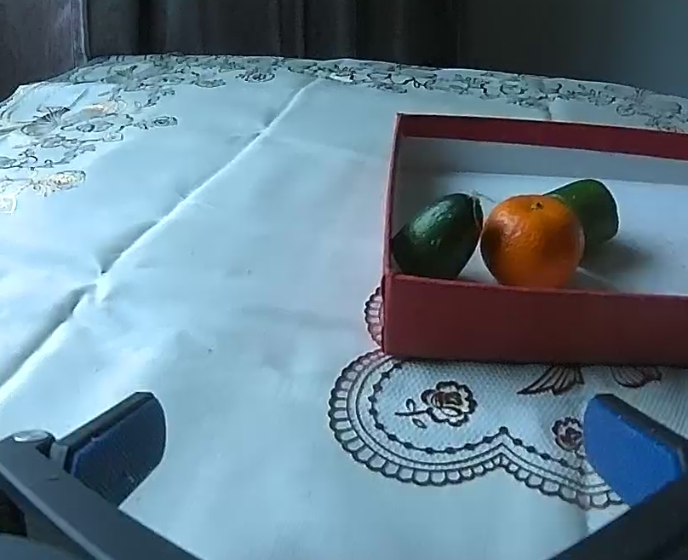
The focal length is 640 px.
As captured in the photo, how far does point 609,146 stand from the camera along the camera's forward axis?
1.180ft

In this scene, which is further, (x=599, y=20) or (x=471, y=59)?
(x=471, y=59)

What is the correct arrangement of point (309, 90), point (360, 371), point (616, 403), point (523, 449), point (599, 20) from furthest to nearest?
point (599, 20), point (309, 90), point (360, 371), point (523, 449), point (616, 403)

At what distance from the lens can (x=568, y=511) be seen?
0.169m

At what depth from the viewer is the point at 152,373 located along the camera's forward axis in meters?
0.219

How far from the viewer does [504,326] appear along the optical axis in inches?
8.40

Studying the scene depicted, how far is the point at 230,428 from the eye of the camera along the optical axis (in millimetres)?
198

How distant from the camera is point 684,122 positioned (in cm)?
48.2

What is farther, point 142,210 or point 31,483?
point 142,210

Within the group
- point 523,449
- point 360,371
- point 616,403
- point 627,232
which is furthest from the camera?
point 627,232

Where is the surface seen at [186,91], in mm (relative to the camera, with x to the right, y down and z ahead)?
(-133, -156, 504)

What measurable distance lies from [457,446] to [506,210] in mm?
105

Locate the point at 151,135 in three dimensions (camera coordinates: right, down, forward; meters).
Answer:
(-0.137, -0.100, 0.426)

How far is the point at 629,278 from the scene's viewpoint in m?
0.270

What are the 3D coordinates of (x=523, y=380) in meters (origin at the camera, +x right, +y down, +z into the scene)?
(0.063, 0.036, 0.218)

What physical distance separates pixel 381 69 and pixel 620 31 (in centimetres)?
73.3

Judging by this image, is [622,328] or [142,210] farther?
[142,210]

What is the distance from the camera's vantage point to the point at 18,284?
26.5cm

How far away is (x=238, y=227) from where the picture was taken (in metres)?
0.310

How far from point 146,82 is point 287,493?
0.463m

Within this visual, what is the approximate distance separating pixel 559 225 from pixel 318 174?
0.539 feet

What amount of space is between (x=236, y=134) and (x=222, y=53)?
1.426 ft

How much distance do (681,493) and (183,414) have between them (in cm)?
16.2
